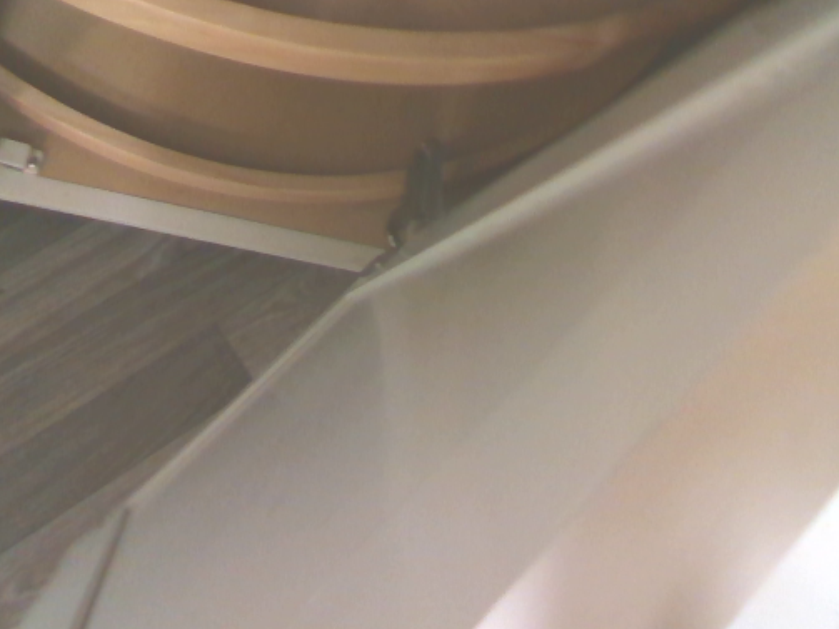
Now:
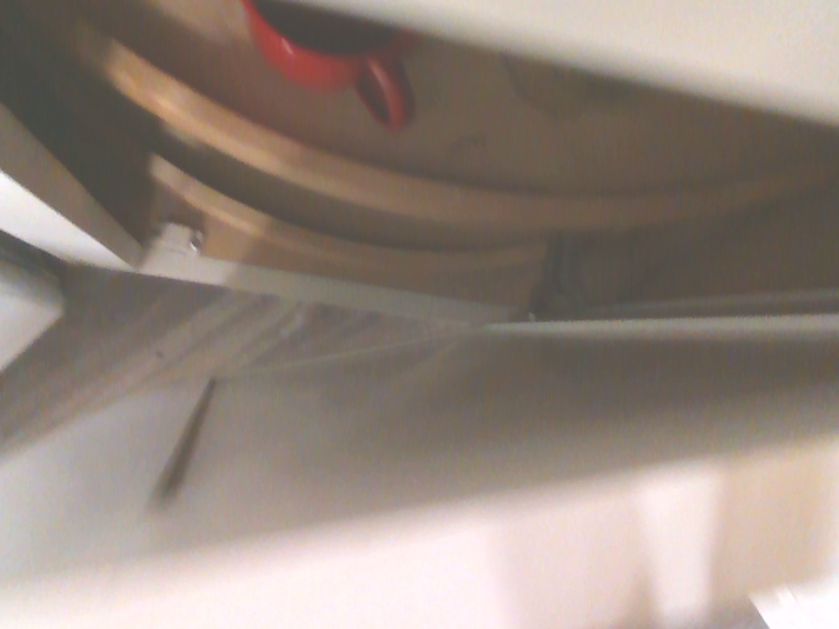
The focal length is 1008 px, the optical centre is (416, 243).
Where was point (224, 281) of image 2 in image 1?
[70, 207]
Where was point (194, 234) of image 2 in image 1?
[33, 152]
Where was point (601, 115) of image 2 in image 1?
out of view
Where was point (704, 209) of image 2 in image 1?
[518, 56]
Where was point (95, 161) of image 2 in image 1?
out of view
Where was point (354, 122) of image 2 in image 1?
out of view
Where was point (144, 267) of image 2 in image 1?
out of view
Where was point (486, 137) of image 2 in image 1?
out of view
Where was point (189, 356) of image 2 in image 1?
[32, 294]
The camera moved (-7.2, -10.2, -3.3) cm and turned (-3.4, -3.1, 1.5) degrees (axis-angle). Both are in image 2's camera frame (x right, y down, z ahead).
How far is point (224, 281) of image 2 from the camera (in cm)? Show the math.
Same point in image 1: (70, 207)
Lens distortion: small
Without the rotation = (70, 207) rotated by (3.4, 3.1, -1.5) degrees = (127, 156)
Disparity in y = 156 − 281 = -125 px
Pixels from centre = 156 − 243 = -87 px
Depth = (focal length × move down − pixels from centre × move ahead) / disparity = (1008 × (-10.2) − (-87) × (-3.3)) / (-125) = (-10281.6 − 287.1) / (-125) = -10568.7 / (-125) = 84.5 cm
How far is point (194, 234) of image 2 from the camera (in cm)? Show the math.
Same point in image 1: (33, 152)
Lens distortion: small
Without the rotation = (33, 152) rotated by (3.4, 3.1, -1.5) degrees = (89, 103)
Disparity in y = 103 − 234 = -131 px
Pixels from centre = 103 − 243 = -140 px
Depth = (focal length × move down − pixels from centre × move ahead) / disparity = (1008 × (-10.2) − (-140) × (-3.3)) / (-131) = (-10281.6 − 462) / (-131) = -10743.6 / (-131) = 82.0 cm
